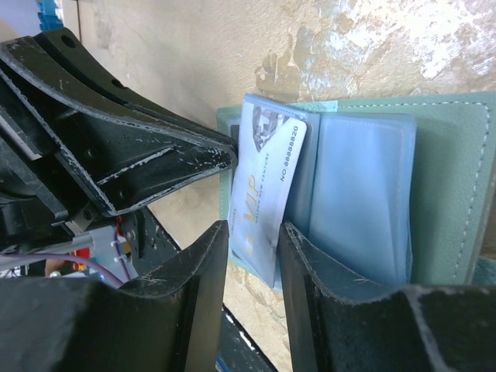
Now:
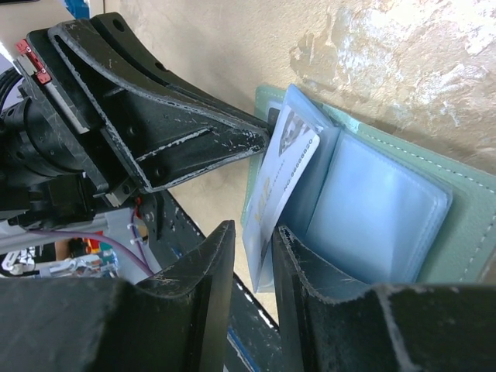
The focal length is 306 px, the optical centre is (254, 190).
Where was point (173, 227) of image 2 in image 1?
[154, 245]
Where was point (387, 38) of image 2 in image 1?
[346, 60]
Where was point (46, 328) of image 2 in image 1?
on the gripper
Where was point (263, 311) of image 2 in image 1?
[245, 333]
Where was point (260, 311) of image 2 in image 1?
[241, 332]
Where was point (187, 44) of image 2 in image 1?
[158, 62]
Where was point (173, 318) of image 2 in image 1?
on the gripper
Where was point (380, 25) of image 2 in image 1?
[339, 46]
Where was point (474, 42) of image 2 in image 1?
[429, 66]
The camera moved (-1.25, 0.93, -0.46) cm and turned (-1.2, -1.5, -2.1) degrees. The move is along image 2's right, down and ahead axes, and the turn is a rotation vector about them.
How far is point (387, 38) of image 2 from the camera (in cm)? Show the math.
Match in image 1: (346, 60)
Lens distortion: small
Corrected for the turn = (346, 60) rotated by (1.2, 1.5, 2.1) degrees = (361, 55)
Parallax in x = 361 - 387 = -26 px
Pixels from centre = 361 - 254 = 107 px
Depth = (focal length × move right - pixels from centre × move ahead) / parallax = (306 × (-1.25) - 107 × (-0.46)) / (-26) = (-382.5 - (-49.22)) / (-26) = -333.28 / (-26) = 12.8 cm
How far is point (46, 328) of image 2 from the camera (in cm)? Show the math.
Match in image 1: it moves with the camera, so can't triangulate
Depth by eye ≈ 3.1 cm
